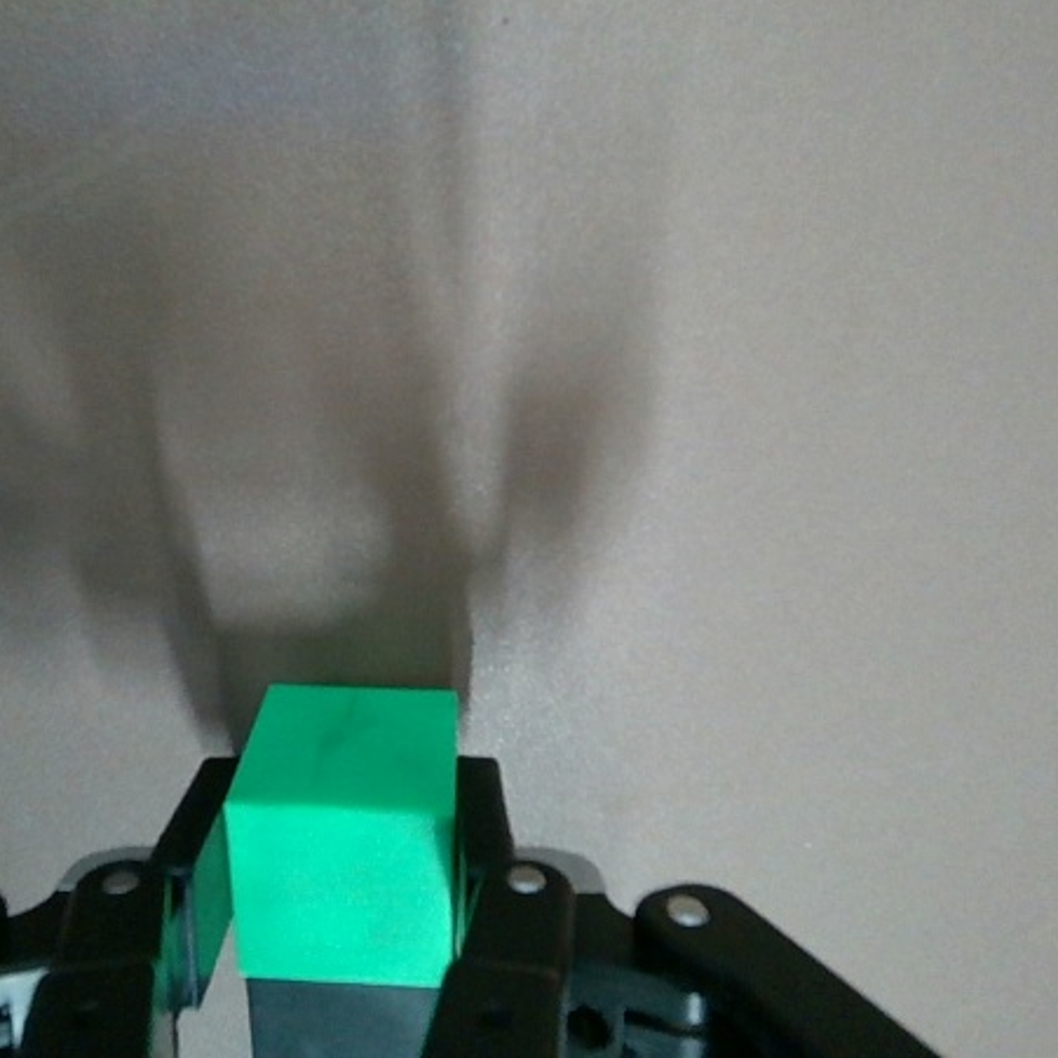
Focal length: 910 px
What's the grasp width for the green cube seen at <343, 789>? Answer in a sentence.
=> The true width of the green cube seen at <343, 789> is 3.2 centimeters.
